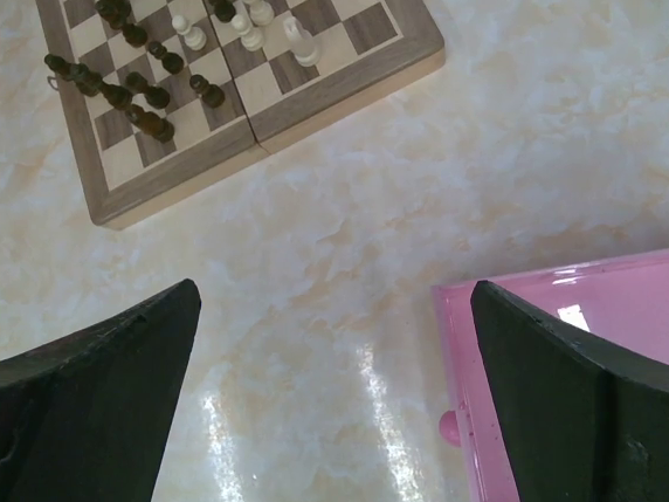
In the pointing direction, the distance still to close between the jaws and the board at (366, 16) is 23.7 cm.
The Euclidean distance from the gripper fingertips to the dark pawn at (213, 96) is 22.9 cm.
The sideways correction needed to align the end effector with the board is 1.8 cm to the right.
